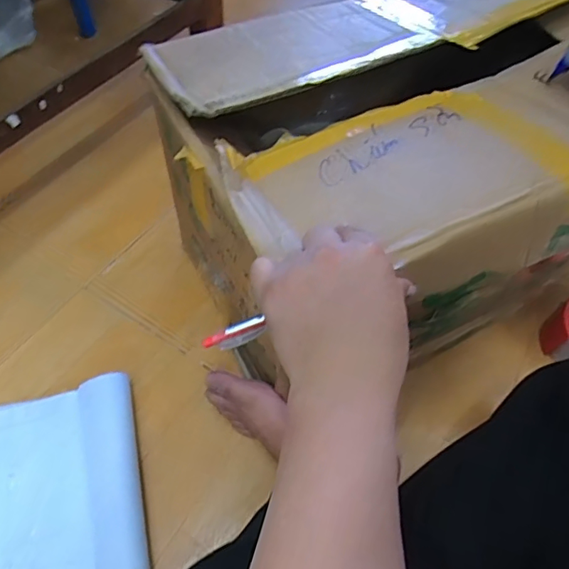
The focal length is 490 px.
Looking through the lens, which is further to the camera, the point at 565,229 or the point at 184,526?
the point at 184,526

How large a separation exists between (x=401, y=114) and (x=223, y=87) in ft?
0.567

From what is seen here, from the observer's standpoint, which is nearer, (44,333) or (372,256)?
(372,256)

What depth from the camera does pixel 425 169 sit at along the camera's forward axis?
421 millimetres

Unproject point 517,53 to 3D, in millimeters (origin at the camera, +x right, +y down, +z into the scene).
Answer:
(250, -251, 534)

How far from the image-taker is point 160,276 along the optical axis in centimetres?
70.2

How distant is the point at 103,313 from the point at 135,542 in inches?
11.63

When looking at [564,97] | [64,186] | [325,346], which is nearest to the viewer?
[325,346]

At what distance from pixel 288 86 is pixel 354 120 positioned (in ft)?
0.228

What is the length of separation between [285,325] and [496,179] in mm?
242

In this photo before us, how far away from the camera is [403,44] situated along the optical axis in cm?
48.4

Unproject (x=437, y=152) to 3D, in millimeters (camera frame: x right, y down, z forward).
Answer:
(134, -119, 437)

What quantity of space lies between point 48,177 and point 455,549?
783 millimetres

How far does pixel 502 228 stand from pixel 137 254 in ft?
1.698

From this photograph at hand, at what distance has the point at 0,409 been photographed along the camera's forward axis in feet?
1.850

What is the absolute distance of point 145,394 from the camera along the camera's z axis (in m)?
0.601

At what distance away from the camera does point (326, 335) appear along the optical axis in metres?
0.284

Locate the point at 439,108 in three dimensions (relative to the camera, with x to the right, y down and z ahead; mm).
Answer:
(149, -173, 477)

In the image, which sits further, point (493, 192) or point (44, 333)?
point (44, 333)

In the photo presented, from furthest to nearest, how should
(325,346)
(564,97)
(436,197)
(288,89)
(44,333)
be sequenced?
(44,333) → (564,97) → (288,89) → (436,197) → (325,346)

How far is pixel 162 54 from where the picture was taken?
0.480 metres

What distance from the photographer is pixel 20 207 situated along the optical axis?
0.764 m

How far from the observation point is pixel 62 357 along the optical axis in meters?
0.628
